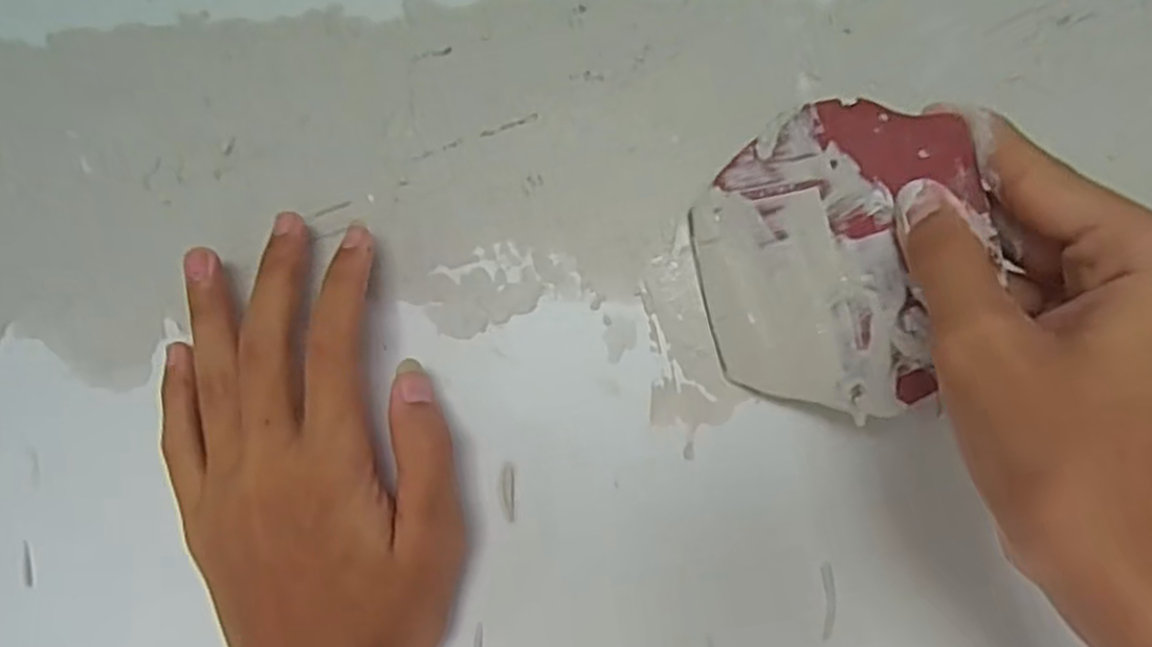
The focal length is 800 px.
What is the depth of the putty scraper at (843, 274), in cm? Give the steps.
Edge pixels: (694, 270), (1020, 270)
Real size: about 10.6 cm
Size in the image = 1020 - 694 = 326 px
Depth = focal length * real size / size in the image = 800 * 10.6 / 326 = 26.0 cm
